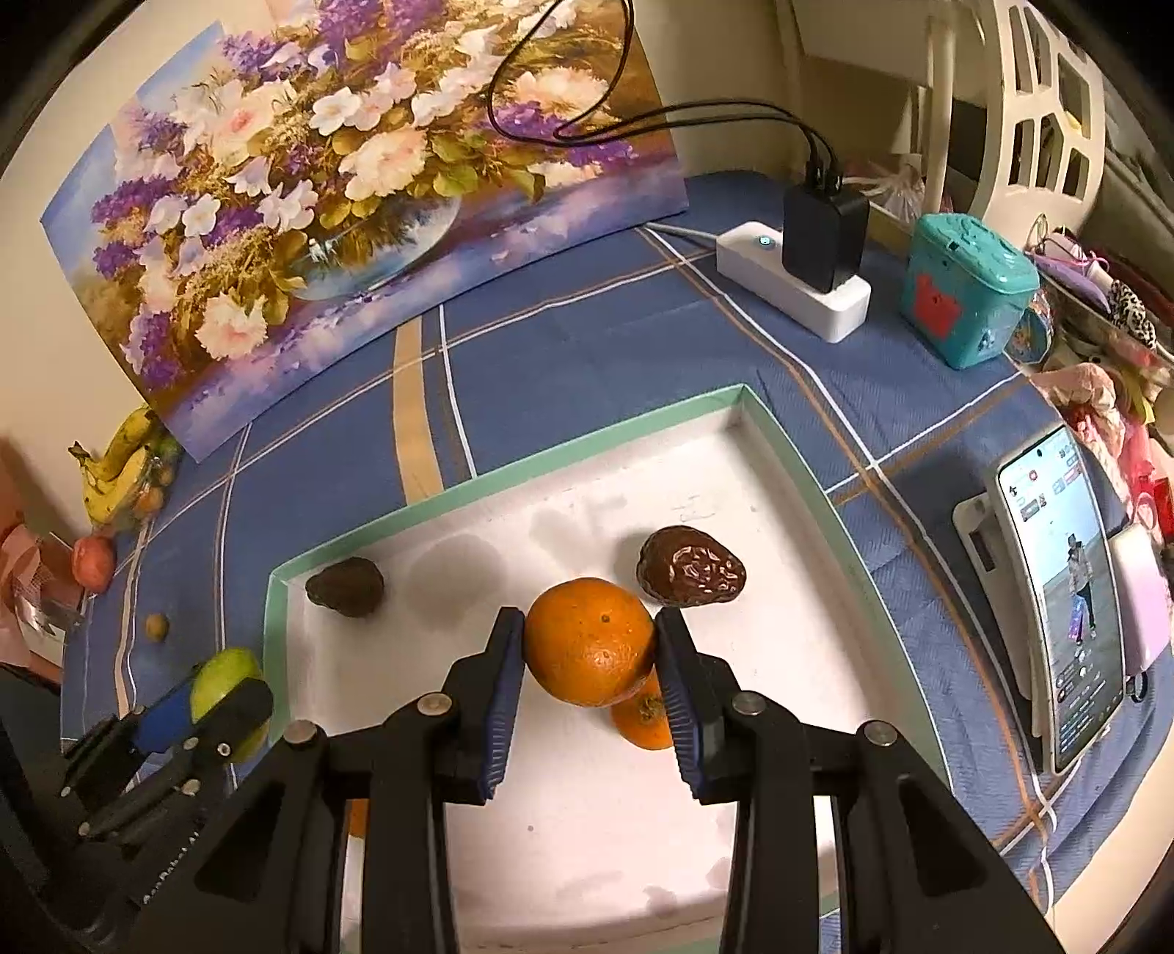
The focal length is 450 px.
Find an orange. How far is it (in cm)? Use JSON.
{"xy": [588, 634], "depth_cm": 10.6}
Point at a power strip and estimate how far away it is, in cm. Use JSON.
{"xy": [748, 249], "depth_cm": 26.8}
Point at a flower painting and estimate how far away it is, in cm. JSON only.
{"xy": [307, 183], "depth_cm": 24.5}
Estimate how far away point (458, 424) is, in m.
0.272
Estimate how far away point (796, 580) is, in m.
0.185
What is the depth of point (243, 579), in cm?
26.4
